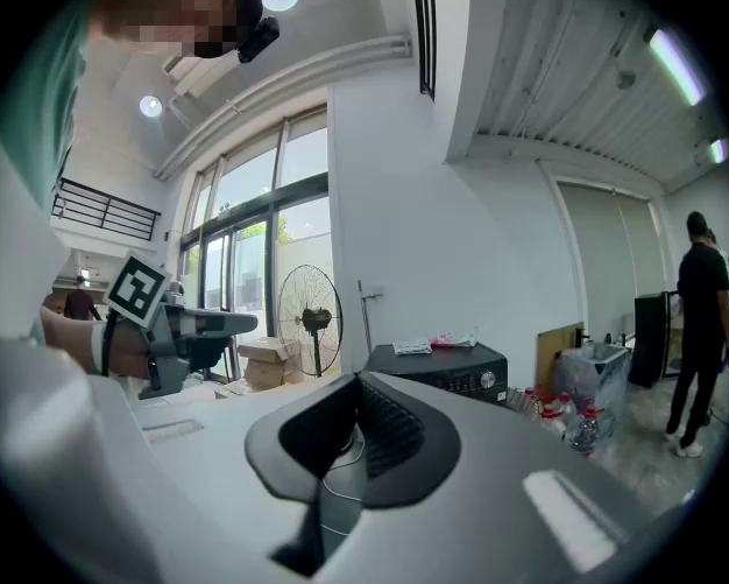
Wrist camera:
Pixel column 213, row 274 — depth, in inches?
89.7

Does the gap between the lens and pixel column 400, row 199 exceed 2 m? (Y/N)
N.

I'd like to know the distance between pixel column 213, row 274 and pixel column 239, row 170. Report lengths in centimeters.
187.4

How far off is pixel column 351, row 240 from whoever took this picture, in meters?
1.549

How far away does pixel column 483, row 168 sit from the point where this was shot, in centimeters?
134.4

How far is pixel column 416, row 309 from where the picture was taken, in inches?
55.7

